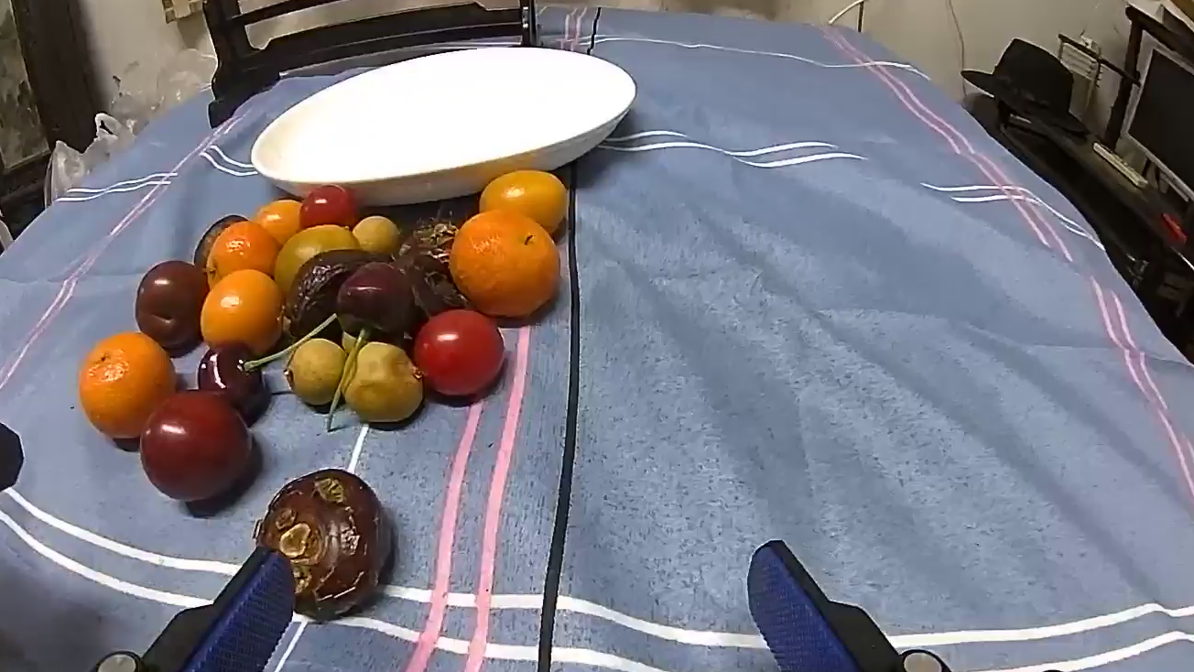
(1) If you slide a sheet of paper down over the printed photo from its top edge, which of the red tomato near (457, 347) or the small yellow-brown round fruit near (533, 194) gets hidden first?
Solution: the small yellow-brown round fruit
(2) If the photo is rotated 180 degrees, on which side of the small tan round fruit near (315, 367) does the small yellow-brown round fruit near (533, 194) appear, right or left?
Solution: left
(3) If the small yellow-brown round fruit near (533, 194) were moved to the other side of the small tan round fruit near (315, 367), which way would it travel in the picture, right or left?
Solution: left
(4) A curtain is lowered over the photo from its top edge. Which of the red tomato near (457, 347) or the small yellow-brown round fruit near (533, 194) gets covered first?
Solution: the small yellow-brown round fruit
